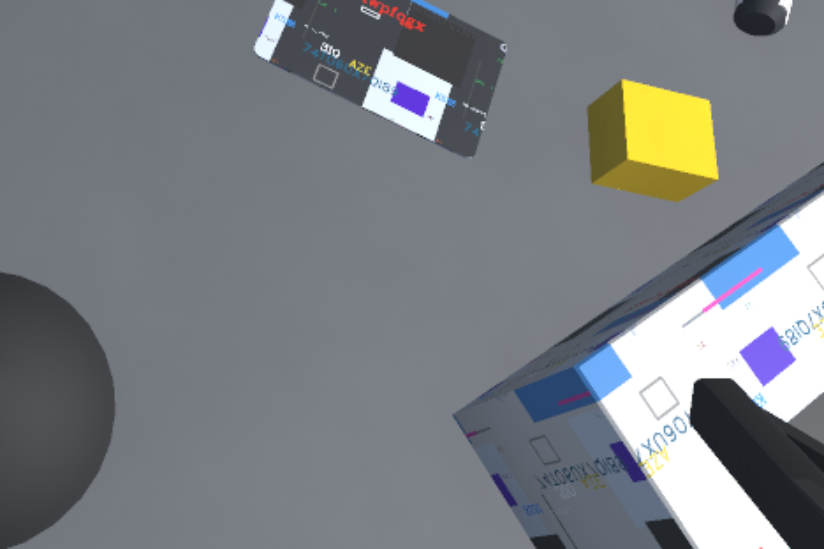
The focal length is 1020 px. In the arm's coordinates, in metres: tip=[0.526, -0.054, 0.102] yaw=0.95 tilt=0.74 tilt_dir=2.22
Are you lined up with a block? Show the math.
Block: at (652, 141)
Going straight down, the gripper lands at: (131, 510)
Offset right in the picture ≈ 0.173 m
Offset up in the picture ≈ 0.123 m
Picture right, in the arm's axes = (cos(yaw), sin(yaw)) = (cos(0.95), sin(0.95)) = (0.582, 0.813)
Picture up, in the arm's axes = (-sin(yaw), cos(yaw)) = (-0.813, 0.582)
Move = offset right × picture right + offset up × picture up = 0.173 × (0.582, 0.813) + 0.123 × (-0.813, 0.582) = (0.001, 0.212) m
Goal = tip + move = (0.526, -0.054) + (0.001, 0.212) = (0.527, 0.158) m
Length of the move = √(0.001² + 0.212²) = 0.212 m
Lined up (within 0.02 m)? 0.212 ≥ 0.02, so no
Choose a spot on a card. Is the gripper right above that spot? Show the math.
Card: at (382, 50)
Going straight down, the gripper lands at: (131, 510)
Offset right in the picture ≈ 0.084 m
Offset up in the picture ≈ 0.157 m
Picture right, in the arm's axes = (cos(yaw), sin(yaw)) = (cos(0.95), sin(0.95)) = (0.582, 0.813)
Picture up, in the arm's axes = (-sin(yaw), cos(yaw)) = (-0.813, 0.582)
Move = offset right × picture right + offset up × picture up = 0.084 × (0.582, 0.813) + 0.157 × (-0.813, 0.582) = (-0.079, 0.160) m
Goal = tip + move = (0.526, -0.054) + (-0.079, 0.160) = (0.447, 0.106) m
Length of the move = √((-0.079)² + 0.160²) = 0.178 m
Lined up (within 0.02 m)? 0.178 ≥ 0.02, so no
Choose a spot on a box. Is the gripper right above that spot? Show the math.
Box: at (810, 336)
Going straight down, the gripper lands at: (131, 510)
Offset right in the picture ≈ 0.174 m
Offset up in the picture ≈ 0.042 m
Picture right, in the arm's axes = (cos(yaw), sin(yaw)) = (cos(0.95), sin(0.95)) = (0.582, 0.813)
Picture up, in the arm's axes = (-sin(yaw), cos(yaw)) = (-0.813, 0.582)
Move = offset right × picture right + offset up × picture up = 0.174 × (0.582, 0.813) + 0.042 × (-0.813, 0.582) = (0.067, 0.166) m
Goal = tip + move = (0.526, -0.054) + (0.067, 0.166) = (0.593, 0.112) m
Length of the move = √(0.067² + 0.166²) = 0.179 m
Lined up (within 0.02 m)? 0.179 ≥ 0.02, so no
